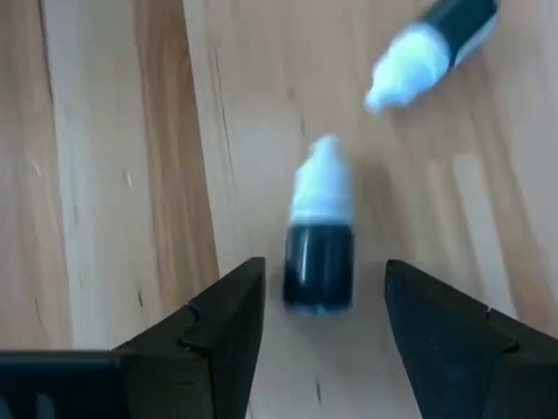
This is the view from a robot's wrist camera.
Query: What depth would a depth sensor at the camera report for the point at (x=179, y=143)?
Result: Somewhere near 125 millimeters.
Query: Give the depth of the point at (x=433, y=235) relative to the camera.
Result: 124 millimeters, roughly.
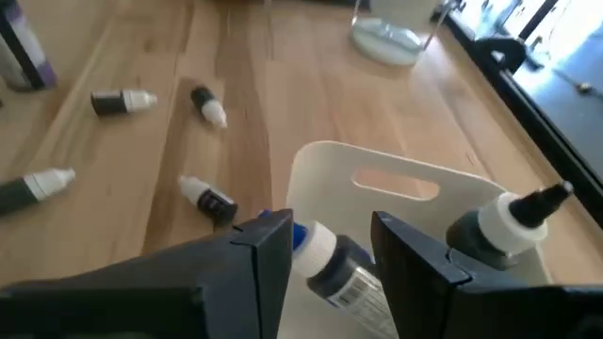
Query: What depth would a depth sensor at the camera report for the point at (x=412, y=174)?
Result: Somewhere near 183 millimeters.
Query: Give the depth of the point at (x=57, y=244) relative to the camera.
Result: 186 millimeters, roughly.
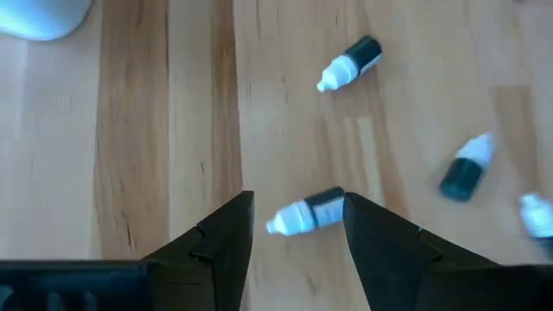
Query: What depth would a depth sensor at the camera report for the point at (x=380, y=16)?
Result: Somewhere near 213 millimeters.
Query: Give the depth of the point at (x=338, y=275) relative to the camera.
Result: 180 millimeters, roughly.
